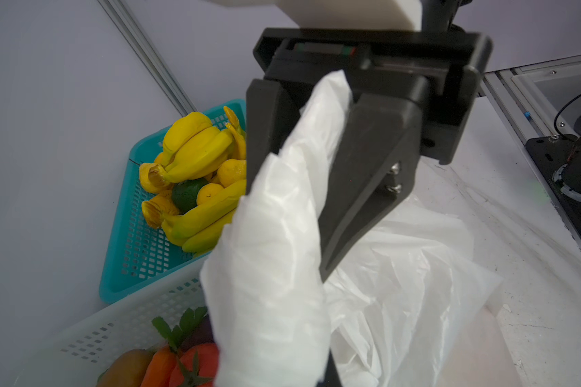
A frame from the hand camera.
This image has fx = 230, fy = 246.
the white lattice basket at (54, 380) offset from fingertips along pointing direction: 10.6 centimeters
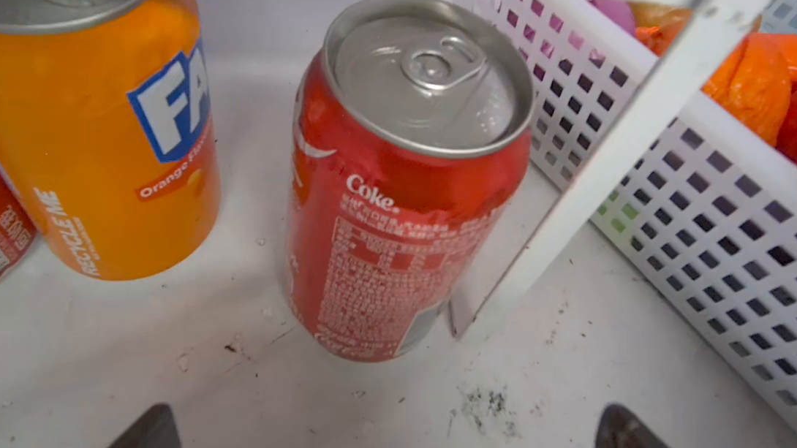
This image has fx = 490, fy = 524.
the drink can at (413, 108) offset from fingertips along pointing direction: 4.6 centimeters
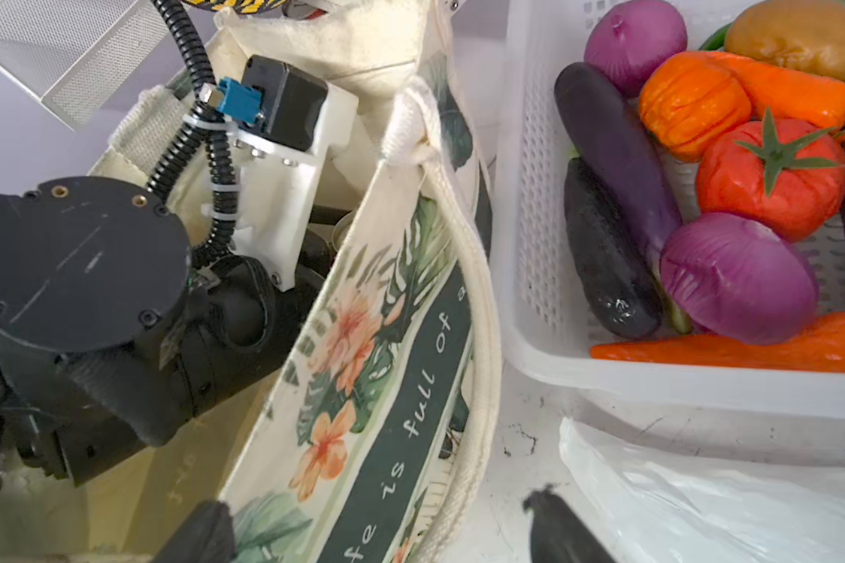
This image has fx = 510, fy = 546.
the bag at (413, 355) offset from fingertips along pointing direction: 8.0 centimeters
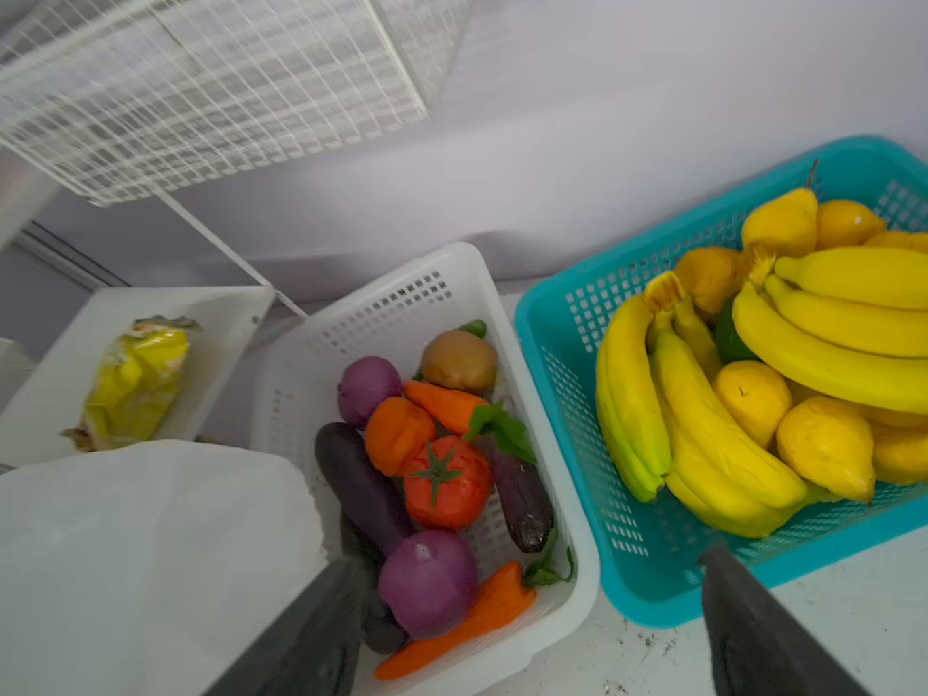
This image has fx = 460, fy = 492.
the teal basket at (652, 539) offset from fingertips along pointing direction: 18.7 centimeters
